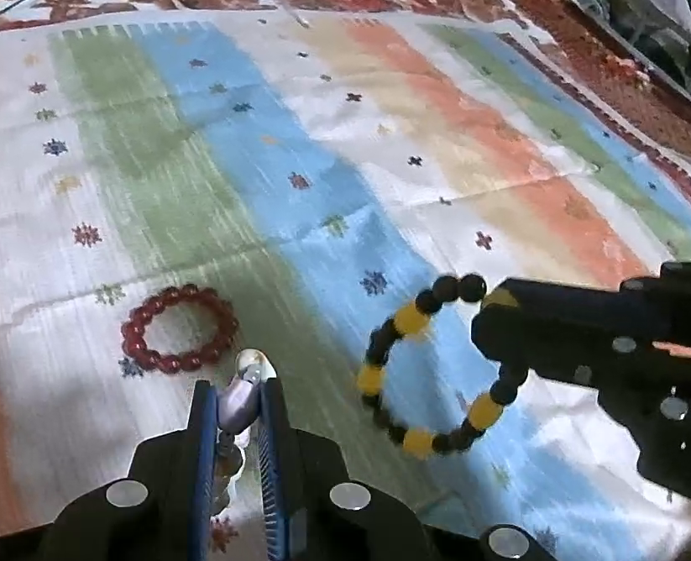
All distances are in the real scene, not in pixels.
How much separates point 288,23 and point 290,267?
18.73 inches

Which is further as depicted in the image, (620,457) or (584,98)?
(584,98)

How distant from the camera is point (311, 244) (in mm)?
409

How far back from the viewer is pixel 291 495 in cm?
8.0

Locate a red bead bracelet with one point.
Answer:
(180, 327)

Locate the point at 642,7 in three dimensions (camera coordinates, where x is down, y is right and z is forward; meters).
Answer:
(-0.779, 0.939, 1.202)

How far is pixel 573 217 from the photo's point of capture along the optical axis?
1.860 ft

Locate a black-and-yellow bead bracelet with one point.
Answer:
(430, 364)

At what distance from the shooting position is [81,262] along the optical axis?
330 millimetres

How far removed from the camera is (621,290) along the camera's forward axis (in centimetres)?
15.0

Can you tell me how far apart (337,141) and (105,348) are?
0.317 meters

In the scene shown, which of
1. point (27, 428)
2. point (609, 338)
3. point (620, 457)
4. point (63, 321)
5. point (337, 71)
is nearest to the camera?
point (609, 338)

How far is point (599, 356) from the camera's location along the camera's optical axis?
0.126 metres

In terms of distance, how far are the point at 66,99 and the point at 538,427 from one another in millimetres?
520

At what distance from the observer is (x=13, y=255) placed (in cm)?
31.3

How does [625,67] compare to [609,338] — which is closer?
[609,338]

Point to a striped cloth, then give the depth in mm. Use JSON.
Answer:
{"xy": [144, 188], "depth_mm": 396}

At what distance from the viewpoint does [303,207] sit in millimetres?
433

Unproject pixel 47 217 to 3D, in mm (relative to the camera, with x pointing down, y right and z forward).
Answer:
(-49, -225, 344)

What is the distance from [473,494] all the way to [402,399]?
81 mm
